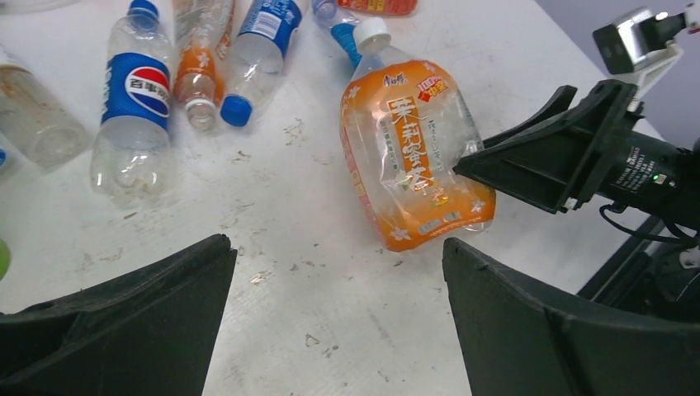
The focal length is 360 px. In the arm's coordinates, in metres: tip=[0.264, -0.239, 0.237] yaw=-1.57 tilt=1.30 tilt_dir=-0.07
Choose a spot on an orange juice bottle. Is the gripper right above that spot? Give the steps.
Orange juice bottle: at (409, 132)
Going straight down, the gripper lands at: (286, 306)
Offset right in the image: about 0.075 m
Offset up in the image: about 0.120 m
Image right, in the arm's axes = (cos(yaw), sin(yaw)) = (cos(-1.57), sin(-1.57)) = (0.001, -1.000)
Image up, in the arm's axes = (-sin(yaw), cos(yaw)) = (1.000, 0.001)
Move = offset right * image right + offset up * image up = 0.075 * (0.001, -1.000) + 0.120 * (1.000, 0.001) = (0.120, -0.075) m
Target = tip + move = (0.264, -0.239) + (0.120, -0.075) = (0.384, -0.314) m
Distance to move = sqrt(0.120^2 + (-0.075)^2) = 0.142 m
Lined up (within 0.02 m)? 0.142 >= 0.02, so no
